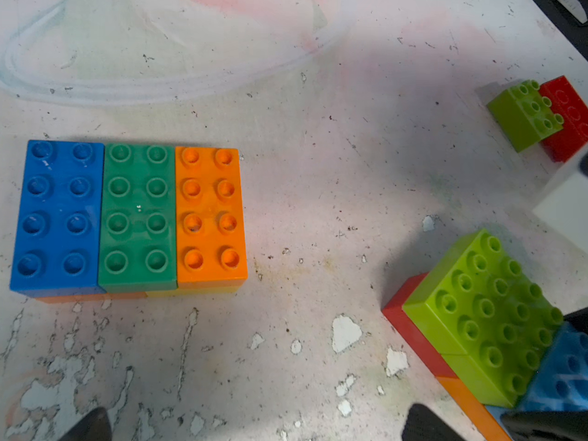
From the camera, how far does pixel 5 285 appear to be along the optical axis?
0.138m

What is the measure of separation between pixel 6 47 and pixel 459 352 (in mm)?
305

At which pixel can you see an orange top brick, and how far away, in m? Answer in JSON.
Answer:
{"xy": [211, 215], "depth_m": 0.143}

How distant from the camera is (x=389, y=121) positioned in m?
0.253

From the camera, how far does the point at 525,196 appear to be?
0.273 meters

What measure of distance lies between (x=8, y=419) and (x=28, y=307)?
0.047 meters

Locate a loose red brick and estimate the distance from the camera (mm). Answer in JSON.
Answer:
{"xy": [571, 120], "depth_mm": 286}

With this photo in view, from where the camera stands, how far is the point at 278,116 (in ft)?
0.727

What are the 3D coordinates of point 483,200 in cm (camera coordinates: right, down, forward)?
(14.2, -1.4, 25.7)

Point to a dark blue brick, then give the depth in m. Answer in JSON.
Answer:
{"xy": [57, 215], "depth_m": 0.122}

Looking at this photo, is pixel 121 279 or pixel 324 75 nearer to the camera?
pixel 121 279

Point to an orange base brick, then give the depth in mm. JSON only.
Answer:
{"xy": [476, 413], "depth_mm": 182}

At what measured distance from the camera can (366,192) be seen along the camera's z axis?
8.83 inches

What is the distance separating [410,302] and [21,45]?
0.273 meters

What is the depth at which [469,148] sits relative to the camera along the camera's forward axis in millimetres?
271

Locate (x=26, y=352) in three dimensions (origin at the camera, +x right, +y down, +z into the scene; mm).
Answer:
(-129, 59, 133)

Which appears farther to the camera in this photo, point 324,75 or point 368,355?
point 324,75

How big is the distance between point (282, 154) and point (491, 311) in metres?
0.144

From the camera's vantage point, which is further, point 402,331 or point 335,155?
point 335,155

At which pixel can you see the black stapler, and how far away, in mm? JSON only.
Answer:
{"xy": [587, 5], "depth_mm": 349}

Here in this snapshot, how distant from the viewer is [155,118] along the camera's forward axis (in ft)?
0.628

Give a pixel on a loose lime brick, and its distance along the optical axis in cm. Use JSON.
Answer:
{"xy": [523, 117], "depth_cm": 27.5}

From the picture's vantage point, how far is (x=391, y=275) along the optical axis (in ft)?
0.686
